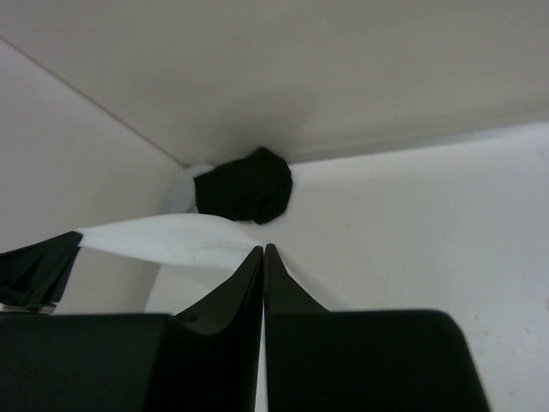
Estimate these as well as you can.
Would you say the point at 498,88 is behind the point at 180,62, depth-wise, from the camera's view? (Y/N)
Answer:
N
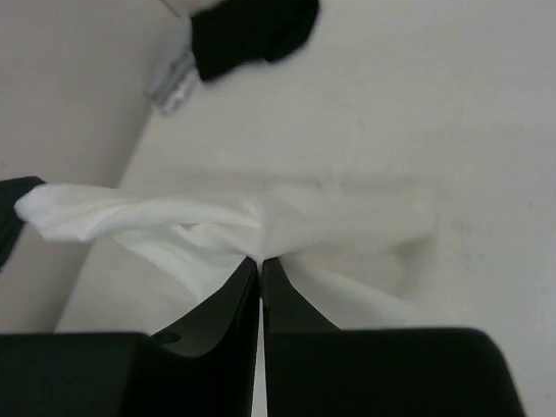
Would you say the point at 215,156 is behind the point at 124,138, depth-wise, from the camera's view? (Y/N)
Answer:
N
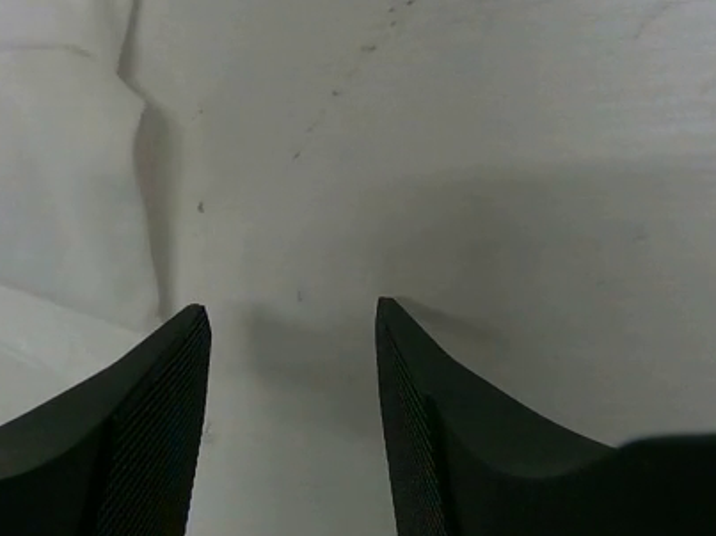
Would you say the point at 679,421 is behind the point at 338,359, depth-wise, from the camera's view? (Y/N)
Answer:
N
